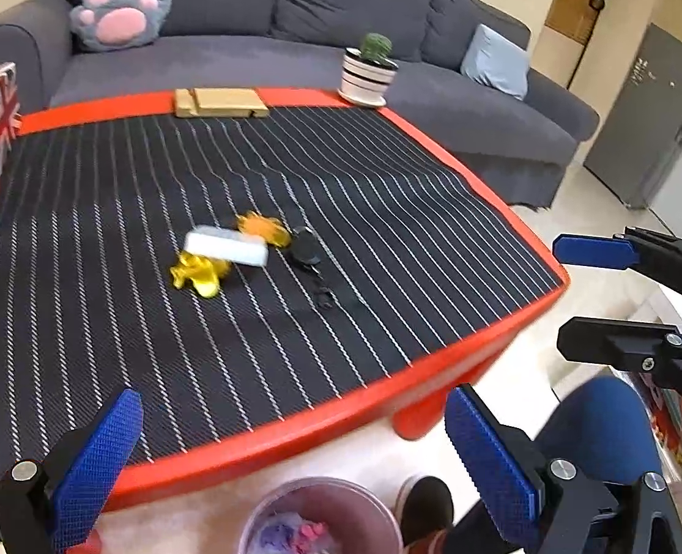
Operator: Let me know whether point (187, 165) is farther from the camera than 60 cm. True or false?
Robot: False.
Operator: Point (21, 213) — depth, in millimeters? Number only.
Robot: 244
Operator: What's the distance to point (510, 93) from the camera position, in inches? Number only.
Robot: 61.0
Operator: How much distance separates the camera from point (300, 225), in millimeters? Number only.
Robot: 336
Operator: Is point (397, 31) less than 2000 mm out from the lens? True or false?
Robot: True.
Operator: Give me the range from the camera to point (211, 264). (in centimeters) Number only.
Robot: 24.7
